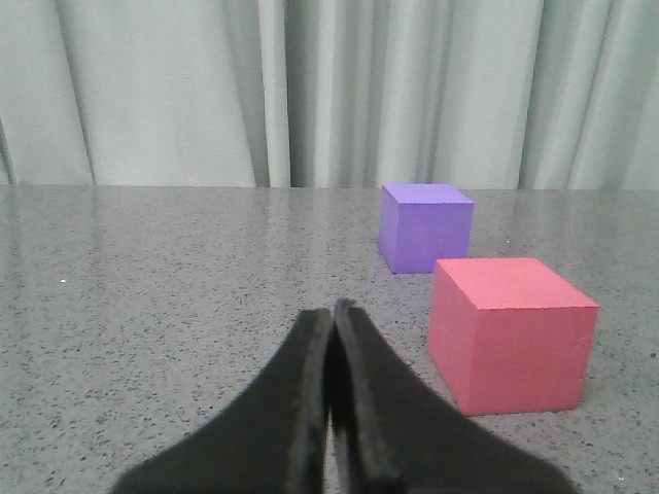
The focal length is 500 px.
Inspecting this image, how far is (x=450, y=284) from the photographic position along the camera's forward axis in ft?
0.864

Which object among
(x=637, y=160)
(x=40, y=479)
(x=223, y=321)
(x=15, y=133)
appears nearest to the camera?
(x=40, y=479)

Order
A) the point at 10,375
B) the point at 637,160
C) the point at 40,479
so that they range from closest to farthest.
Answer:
1. the point at 40,479
2. the point at 10,375
3. the point at 637,160

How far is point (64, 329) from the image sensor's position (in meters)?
0.312

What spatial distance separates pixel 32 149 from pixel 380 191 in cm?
42.4

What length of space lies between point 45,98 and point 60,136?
0.147ft

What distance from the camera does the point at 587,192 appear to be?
0.681m

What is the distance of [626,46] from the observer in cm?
63.6

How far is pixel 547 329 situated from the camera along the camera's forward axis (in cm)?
23.8

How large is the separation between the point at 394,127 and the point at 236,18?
23.1 cm

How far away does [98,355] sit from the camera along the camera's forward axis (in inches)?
11.30

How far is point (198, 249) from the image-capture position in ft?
1.450

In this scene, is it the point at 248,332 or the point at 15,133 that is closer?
the point at 248,332

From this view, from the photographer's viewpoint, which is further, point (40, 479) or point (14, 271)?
point (14, 271)

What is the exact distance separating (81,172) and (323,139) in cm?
30.0

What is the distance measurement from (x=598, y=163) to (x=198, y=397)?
63.4 cm

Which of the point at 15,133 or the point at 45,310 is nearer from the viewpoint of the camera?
the point at 45,310

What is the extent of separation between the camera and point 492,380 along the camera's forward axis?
0.244 metres

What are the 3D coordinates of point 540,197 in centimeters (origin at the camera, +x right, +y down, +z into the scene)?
(27.0, -3.5, 65.5)

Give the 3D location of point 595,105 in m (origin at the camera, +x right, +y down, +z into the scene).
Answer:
(0.342, -0.153, 0.656)

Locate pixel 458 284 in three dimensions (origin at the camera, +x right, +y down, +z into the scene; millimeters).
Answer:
(65, 30, 254)

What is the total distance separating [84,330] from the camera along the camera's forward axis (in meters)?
0.311
